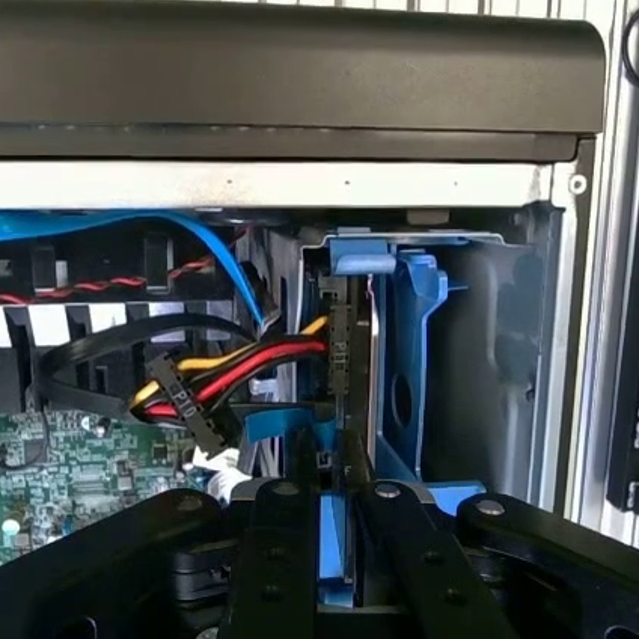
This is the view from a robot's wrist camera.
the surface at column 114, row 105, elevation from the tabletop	17.2 cm
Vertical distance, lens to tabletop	31.1 cm
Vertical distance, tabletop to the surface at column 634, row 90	0.0 cm
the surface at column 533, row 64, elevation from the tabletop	17.1 cm
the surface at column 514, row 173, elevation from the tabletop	17.1 cm
